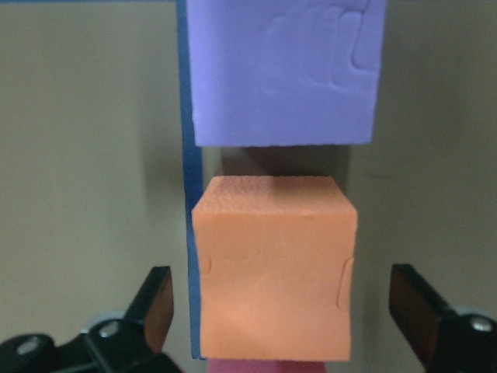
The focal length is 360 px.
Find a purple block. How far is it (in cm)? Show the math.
Position in the image: (285, 70)
Endpoints: (191, 73), (379, 73)
Size in the image = 379 - 191 = 188 px
Real size: about 5.9 cm
Depth = focal length * real size / size in the image = 360 * 5.9 / 188 = 11.3 cm
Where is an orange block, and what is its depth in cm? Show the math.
Position in the image: (275, 237)
Endpoints: (199, 268), (351, 268)
Size in the image = 351 - 199 = 152 px
Real size: about 5.5 cm
Depth = focal length * real size / size in the image = 360 * 5.5 / 152 = 13.0 cm
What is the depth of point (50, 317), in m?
0.212
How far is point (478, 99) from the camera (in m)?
0.171
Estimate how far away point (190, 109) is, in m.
0.179
